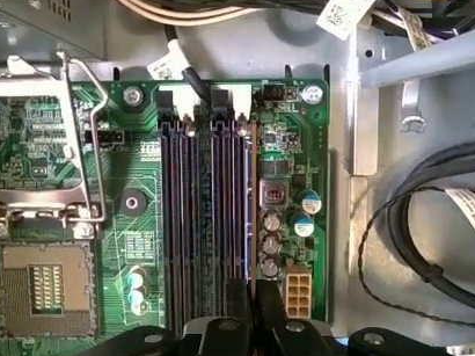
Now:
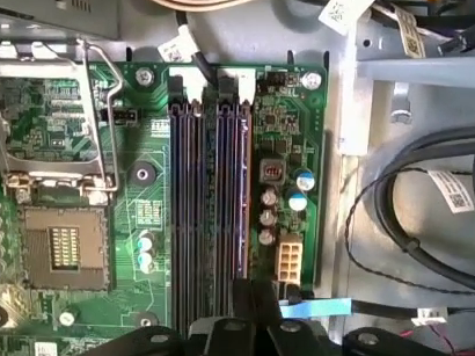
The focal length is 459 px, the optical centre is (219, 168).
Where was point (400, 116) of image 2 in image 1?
[412, 123]
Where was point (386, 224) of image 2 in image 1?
[403, 251]
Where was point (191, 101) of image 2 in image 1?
[183, 117]
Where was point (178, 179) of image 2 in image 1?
[171, 205]
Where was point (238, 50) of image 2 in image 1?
[232, 67]
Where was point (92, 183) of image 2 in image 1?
[76, 214]
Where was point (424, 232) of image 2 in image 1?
[446, 260]
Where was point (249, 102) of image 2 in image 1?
[246, 117]
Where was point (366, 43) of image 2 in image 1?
[368, 53]
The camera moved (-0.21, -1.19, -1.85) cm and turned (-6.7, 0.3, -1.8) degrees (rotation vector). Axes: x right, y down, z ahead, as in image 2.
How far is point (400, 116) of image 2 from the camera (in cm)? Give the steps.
Same point in image 1: (412, 123)
Lens distortion: small
Corrected for the turn = (412, 123) rotated by (6.7, -0.3, 1.8) degrees = (415, 74)
Disparity in y = 74 − 116 = -42 px
Pixels from centre = 74 − 168 = -94 px
Depth = (focal length × move down − pixels from centre × move ahead) / disparity = (459 × (-1.19) − (-94) × (-1.85)) / (-42) = (-546.21 − 173.9) / (-42) = -720.11 / (-42) = 17.1 cm
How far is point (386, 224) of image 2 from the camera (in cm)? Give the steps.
Same point in image 1: (403, 251)
Lens distortion: small
Corrected for the turn = (403, 251) rotated by (6.7, -0.3, 1.8) degrees = (396, 202)
Disparity in y = 202 − 224 = -22 px
Pixels from centre = 202 − 168 = 34 px
Depth = (focal length × move down − pixels from centre × move ahead) / disparity = (459 × (-1.19) − 34 × (-1.85)) / (-22) = (-546.21 − (-62.9)) / (-22) = -483.31 / (-22) = 22.0 cm
